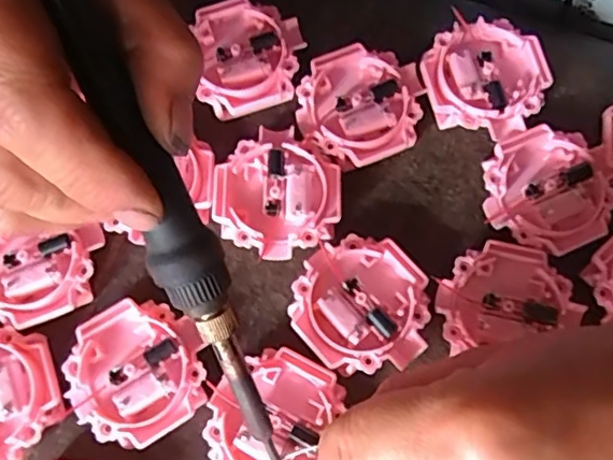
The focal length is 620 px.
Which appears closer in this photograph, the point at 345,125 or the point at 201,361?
the point at 201,361

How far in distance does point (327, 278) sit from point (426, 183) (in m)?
0.064

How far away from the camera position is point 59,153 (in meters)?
0.150

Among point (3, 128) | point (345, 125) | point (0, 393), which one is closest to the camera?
point (3, 128)

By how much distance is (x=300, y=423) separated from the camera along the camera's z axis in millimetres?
231

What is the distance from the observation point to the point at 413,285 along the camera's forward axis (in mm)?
244

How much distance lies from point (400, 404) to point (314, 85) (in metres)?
0.154

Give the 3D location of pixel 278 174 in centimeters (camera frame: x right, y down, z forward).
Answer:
(-1.2, -2.3, 25.7)

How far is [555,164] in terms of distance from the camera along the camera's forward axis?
261 millimetres

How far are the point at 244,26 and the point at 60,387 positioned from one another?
17.2 centimetres

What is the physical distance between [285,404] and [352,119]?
119mm

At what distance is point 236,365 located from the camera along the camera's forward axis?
20.3 centimetres

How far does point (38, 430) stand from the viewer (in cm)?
23.3

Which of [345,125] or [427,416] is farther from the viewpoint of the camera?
[345,125]

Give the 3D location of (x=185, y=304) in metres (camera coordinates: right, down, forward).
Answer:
(-0.037, 0.023, 0.190)

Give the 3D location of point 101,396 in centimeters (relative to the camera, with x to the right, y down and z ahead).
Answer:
(-7.8, 6.3, 23.6)

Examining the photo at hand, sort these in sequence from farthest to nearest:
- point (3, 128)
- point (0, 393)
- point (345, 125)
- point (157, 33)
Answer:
point (345, 125), point (0, 393), point (157, 33), point (3, 128)

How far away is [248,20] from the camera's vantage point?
28.0 cm

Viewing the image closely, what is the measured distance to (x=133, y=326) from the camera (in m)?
0.244

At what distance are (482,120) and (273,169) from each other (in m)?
0.091

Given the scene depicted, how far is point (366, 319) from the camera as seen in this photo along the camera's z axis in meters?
0.240

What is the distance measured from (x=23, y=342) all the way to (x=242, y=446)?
9.5 cm

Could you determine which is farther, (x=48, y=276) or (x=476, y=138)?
(x=476, y=138)
